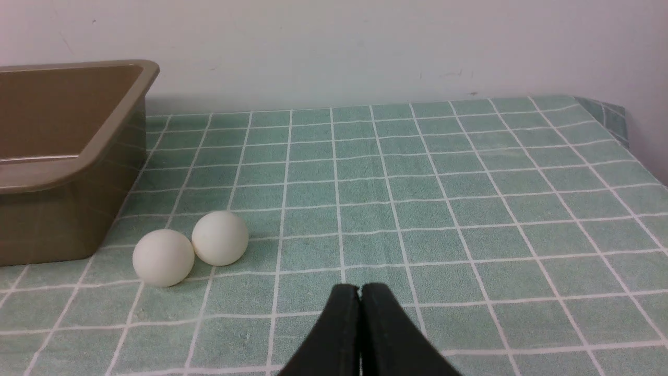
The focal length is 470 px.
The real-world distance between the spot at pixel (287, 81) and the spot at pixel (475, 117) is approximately 8.9 inches.
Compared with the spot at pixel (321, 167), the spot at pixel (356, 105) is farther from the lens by 5.0 inches.
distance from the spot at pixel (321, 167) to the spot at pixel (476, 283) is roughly 7.7 inches
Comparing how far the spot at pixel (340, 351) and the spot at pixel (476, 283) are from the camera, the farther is the spot at pixel (476, 283).
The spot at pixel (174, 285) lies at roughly 13.5 inches from the camera.
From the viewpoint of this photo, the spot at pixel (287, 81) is 22.5 inches away.
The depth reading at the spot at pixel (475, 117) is 21.2 inches.
